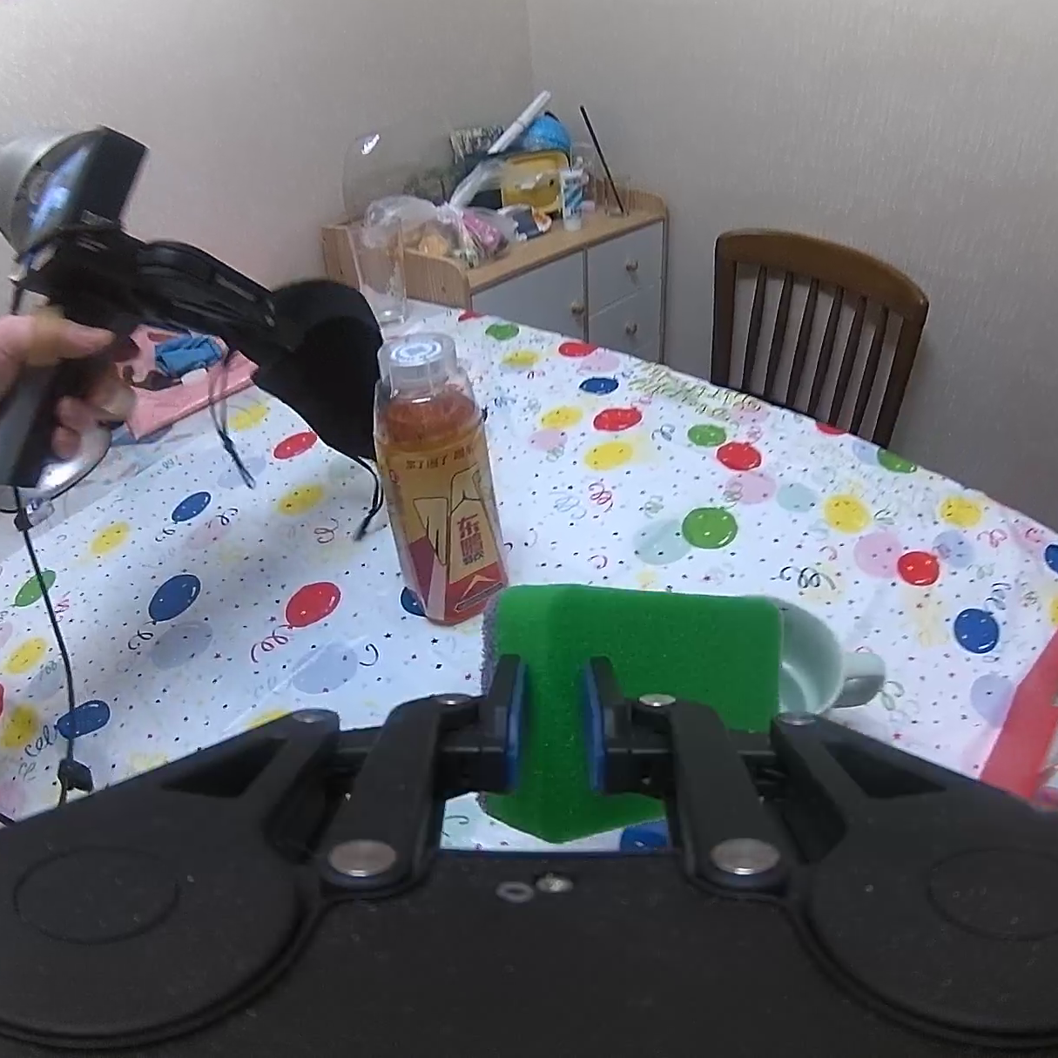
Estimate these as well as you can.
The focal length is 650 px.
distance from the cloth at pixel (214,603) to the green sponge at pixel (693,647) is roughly 42.4 cm
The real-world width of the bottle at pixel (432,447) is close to 6.4 cm.
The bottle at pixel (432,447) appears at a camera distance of 35.4 cm.
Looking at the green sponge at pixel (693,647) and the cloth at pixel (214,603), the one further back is the cloth.
